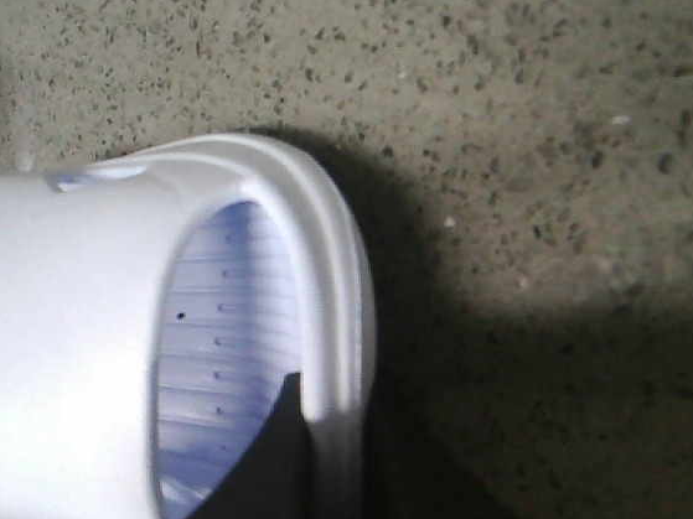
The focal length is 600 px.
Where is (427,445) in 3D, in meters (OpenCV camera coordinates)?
(0.011, 0.026, 0.086)

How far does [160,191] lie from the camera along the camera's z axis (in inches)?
5.06

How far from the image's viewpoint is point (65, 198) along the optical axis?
0.137 meters

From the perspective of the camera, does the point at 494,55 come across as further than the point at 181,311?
No

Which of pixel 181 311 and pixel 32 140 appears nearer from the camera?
pixel 181 311

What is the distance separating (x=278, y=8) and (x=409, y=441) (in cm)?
11.5

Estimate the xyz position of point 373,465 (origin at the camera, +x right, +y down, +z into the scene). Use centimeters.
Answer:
(0.4, 2.8, 8.3)

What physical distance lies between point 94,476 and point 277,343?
0.150ft

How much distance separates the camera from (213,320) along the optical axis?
150 mm

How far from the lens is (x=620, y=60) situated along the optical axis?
105 mm

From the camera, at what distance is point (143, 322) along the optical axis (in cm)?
11.5

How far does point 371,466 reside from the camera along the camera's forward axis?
0.263 feet

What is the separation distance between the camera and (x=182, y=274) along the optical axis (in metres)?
0.151

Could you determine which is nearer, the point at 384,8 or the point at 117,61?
the point at 384,8

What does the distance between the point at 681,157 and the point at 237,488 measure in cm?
8.4

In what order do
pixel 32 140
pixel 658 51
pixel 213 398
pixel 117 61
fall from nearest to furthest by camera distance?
1. pixel 658 51
2. pixel 213 398
3. pixel 117 61
4. pixel 32 140

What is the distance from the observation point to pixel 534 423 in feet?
0.372

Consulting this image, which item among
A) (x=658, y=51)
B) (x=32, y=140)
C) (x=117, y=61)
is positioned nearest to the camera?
(x=658, y=51)

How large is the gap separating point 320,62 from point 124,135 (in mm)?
82

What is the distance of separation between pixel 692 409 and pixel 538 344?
0.084 ft

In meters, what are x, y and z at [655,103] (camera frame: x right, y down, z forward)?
(0.051, -0.026, 0.101)

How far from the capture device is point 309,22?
0.148 m

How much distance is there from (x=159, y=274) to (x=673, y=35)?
99mm
